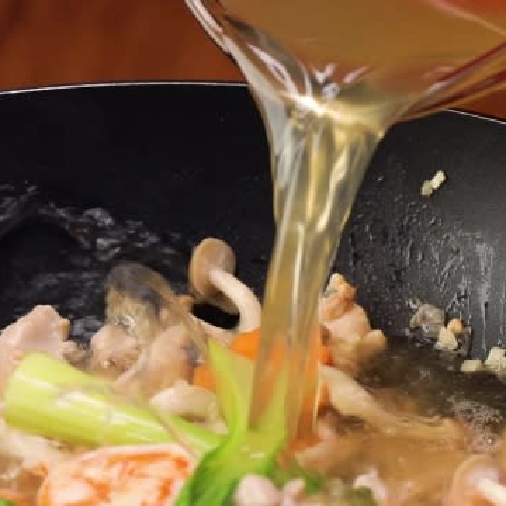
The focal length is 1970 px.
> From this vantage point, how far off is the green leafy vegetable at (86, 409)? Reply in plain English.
Roughly 54.0 cm from the viewpoint.
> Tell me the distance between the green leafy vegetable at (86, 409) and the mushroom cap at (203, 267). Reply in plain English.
Estimated: 6.1 cm.
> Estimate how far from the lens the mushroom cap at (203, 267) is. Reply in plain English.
Approximately 57.8 cm.
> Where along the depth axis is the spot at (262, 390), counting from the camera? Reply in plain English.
It's about 52.7 cm away.
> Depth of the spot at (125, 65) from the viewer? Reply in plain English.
Looks like 75.8 cm.
